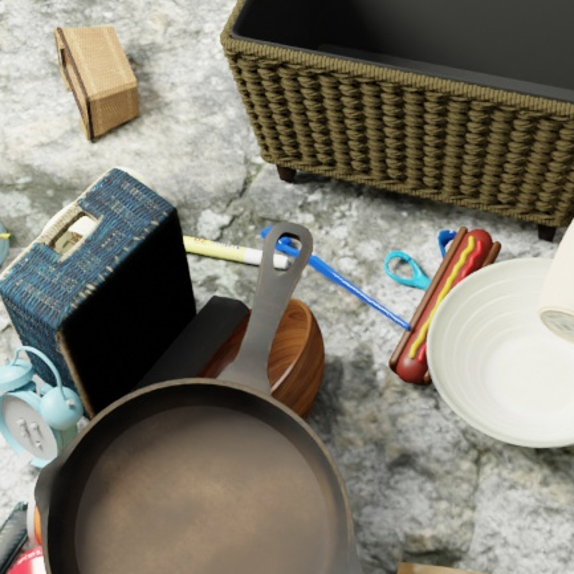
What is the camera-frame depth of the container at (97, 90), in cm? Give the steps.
Edge pixels: (55, 28), (96, 139)
Physical size parallel to the image plane ≈ 12.0 cm
Size in the image = √((96 − 55)² + (139 − 28)²) = 118 px
Focal length ≈ 1220 px
Distance = focal length × physical size ÷ size in the image = 1220 × 12.0 ÷ 118 = 124.1 cm
